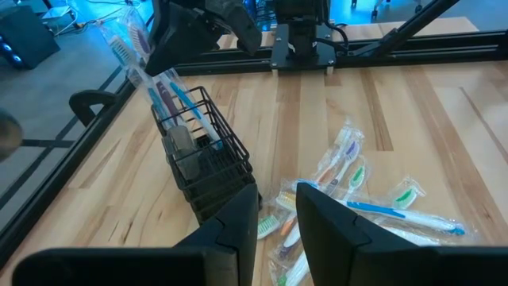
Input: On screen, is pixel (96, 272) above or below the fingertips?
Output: Pixel (96, 272) appears below the fingertips in the photo.
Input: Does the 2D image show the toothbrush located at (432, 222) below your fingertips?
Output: Yes.
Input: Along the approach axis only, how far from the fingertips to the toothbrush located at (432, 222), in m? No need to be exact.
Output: Approximately 0.13m.
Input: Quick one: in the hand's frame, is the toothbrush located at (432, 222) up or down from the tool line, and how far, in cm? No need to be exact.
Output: Go 11cm down.
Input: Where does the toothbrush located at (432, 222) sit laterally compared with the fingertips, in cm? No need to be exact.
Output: Close to 18cm to the right.
